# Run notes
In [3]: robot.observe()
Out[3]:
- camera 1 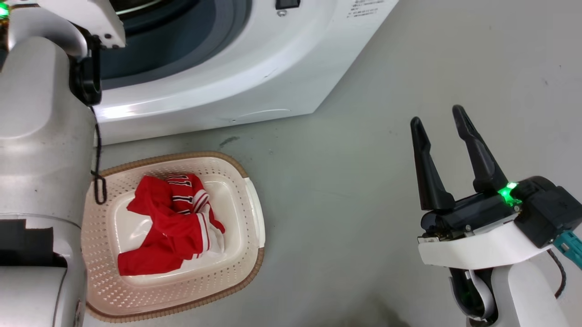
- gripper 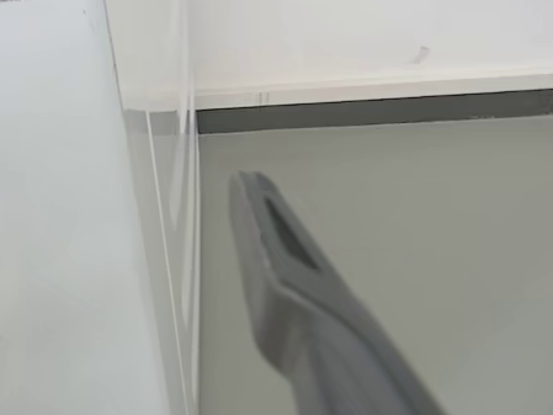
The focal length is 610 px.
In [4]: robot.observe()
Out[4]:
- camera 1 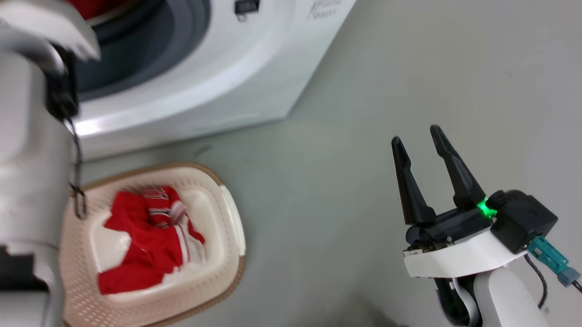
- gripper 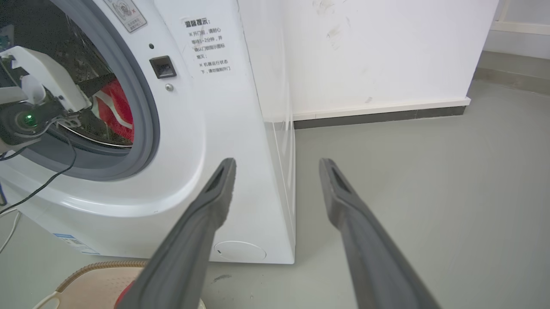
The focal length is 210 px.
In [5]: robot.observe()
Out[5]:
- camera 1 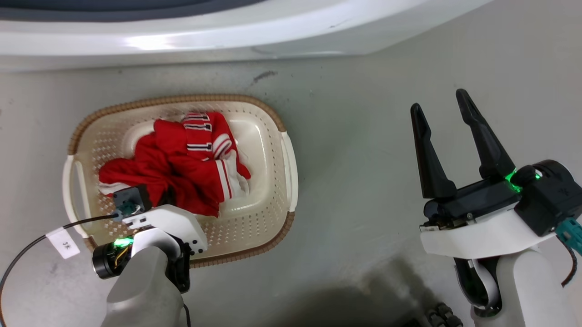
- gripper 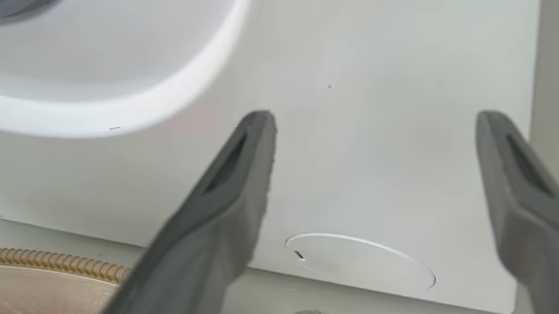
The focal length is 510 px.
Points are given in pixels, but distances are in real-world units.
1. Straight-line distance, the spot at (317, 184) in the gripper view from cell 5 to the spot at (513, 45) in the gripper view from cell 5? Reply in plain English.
Close to 0.160 m.
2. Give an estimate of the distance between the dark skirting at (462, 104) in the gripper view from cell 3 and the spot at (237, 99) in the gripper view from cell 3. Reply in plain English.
I'd say 0.313 m.
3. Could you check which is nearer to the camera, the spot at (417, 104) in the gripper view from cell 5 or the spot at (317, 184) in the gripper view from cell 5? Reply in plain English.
The spot at (417, 104) in the gripper view from cell 5, it seems.
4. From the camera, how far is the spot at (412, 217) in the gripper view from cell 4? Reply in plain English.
Depth: 0.551 m.
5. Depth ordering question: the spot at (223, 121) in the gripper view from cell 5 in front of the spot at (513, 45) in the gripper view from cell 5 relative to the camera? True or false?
False.
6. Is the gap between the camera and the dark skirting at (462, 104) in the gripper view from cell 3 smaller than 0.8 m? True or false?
False.
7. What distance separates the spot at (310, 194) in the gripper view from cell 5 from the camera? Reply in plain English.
About 0.319 m.
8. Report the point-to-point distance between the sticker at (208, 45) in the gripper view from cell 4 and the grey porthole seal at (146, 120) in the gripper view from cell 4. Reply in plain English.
Roughly 0.147 m.
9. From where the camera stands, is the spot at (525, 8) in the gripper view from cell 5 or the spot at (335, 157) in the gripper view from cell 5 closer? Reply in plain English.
The spot at (525, 8) in the gripper view from cell 5 sits closer.
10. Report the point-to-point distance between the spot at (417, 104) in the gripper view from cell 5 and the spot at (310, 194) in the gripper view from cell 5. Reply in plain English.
It comes to 0.125 m.
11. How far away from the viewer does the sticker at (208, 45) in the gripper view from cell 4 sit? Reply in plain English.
0.192 m, roughly.
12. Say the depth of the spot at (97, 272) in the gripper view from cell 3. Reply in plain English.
Its depth is about 0.265 m.
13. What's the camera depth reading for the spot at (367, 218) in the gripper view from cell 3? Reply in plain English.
0.817 m.
